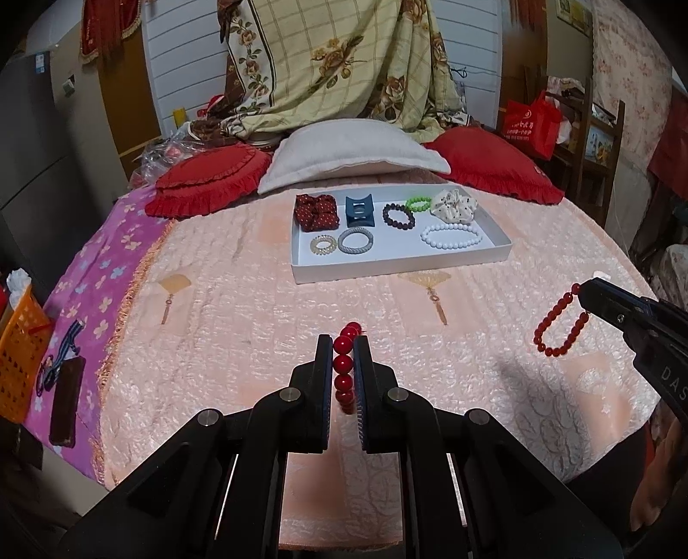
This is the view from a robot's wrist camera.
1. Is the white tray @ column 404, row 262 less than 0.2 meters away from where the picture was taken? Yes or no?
No
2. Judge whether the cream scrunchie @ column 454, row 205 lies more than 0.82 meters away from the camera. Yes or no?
No
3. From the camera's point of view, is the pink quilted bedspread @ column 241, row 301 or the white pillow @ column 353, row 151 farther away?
white pillow
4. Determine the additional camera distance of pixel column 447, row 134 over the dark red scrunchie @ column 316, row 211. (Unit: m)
0.209
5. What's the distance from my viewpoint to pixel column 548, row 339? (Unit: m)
0.259
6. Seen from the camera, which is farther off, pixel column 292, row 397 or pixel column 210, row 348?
pixel column 210, row 348
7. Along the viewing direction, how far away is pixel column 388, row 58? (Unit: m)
0.763
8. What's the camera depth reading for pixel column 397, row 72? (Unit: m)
0.795
